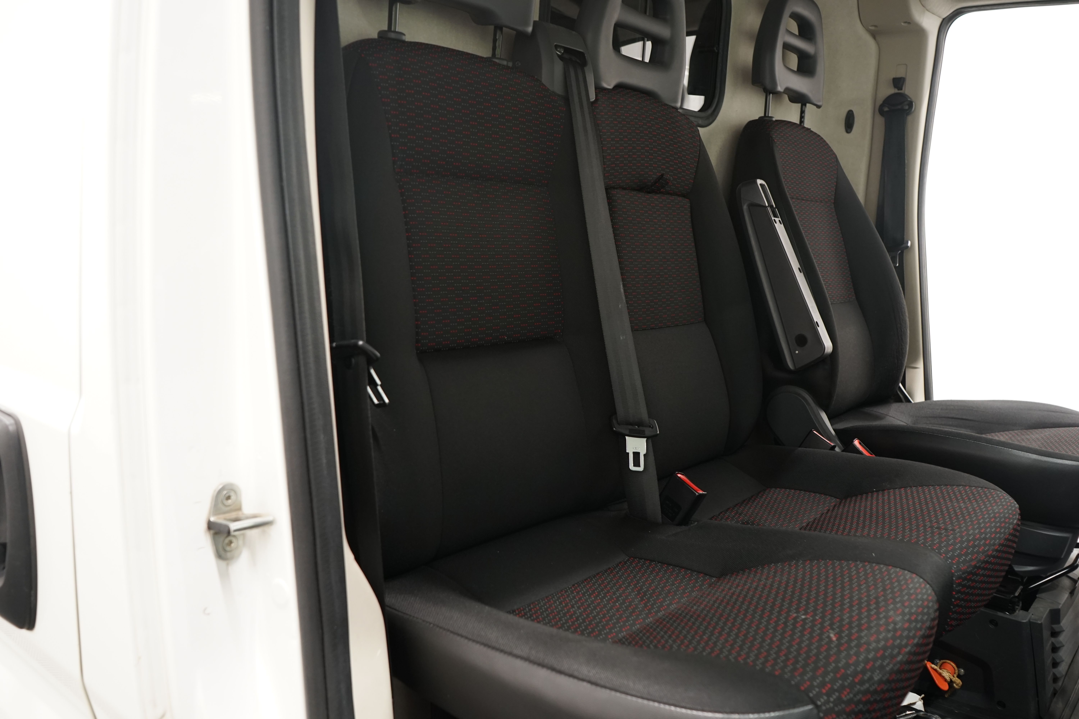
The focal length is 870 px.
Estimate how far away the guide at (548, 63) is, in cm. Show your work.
Edge pixels: (513, 60), (588, 60)
True span ≈ 11.4 cm
Apparent span = 588 - 513 = 75 px
Distance = focal length × true span / apparent span = 870 × 11.4 / 75 = 132.2 cm
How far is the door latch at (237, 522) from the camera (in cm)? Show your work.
Edge pixels: (221, 559), (268, 515)
True span ≈ 6.0 cm
Apparent span = √((268 - 221)² + (559 - 515)²) = 64 px
Distance = focal length × true span / apparent span = 870 × 6.0 / 64 = 81.6 cm
